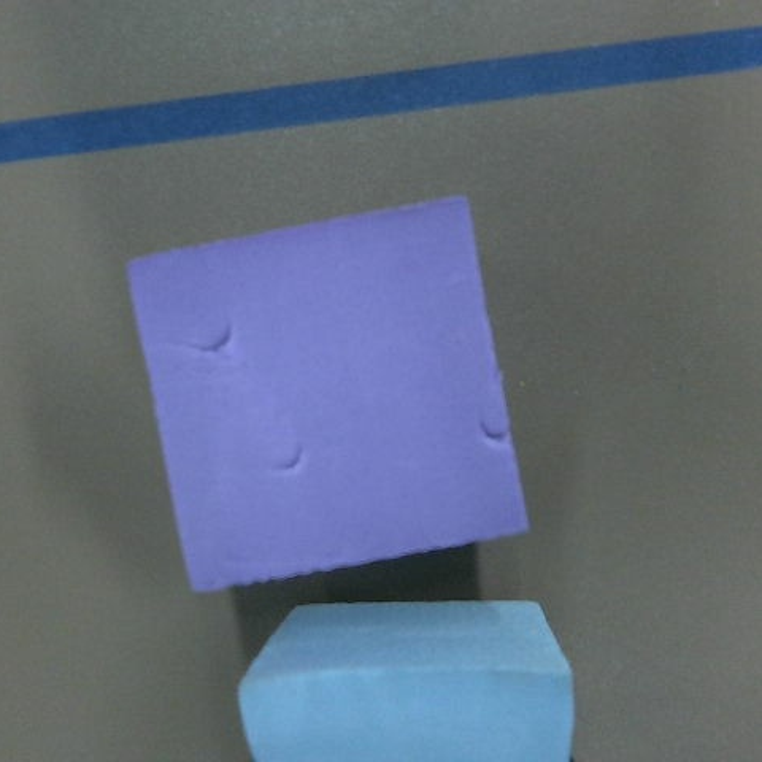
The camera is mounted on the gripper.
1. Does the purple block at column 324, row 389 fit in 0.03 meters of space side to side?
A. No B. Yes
A
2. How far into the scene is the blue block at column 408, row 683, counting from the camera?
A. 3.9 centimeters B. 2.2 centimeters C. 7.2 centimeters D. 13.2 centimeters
D
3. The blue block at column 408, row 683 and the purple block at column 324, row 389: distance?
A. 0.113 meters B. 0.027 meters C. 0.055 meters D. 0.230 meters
C
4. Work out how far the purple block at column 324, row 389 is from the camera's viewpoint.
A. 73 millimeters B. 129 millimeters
B
